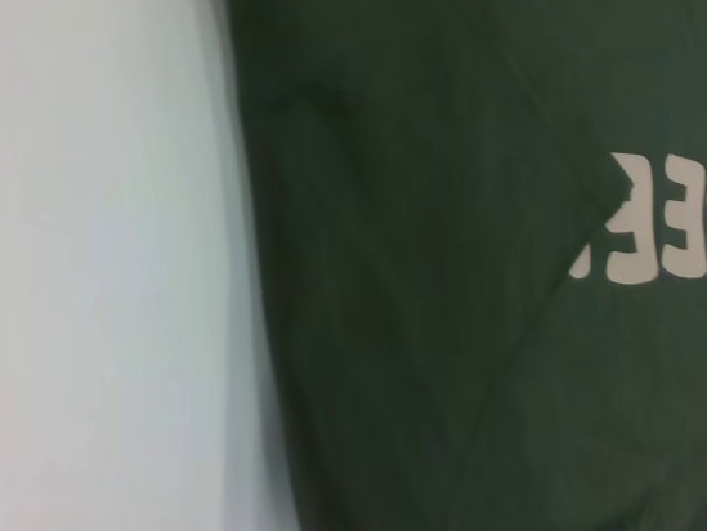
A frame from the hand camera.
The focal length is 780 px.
[INFO] the point at <301, 23> camera range (cm): 24.1
[INFO] the point at <666, 342> ↔ the point at <141, 125> distance (cm): 24.2
[INFO] depth to the point at <97, 157> (cm): 20.7
[INFO] the point at <97, 157> to the point at <301, 23> straight line (cm): 7.7
[INFO] depth reading for the point at <43, 70> (cm): 20.1
[INFO] camera range to the point at <666, 342> (cm): 34.4
[INFO] the point at <141, 125> distance from viewpoint (cm): 21.4
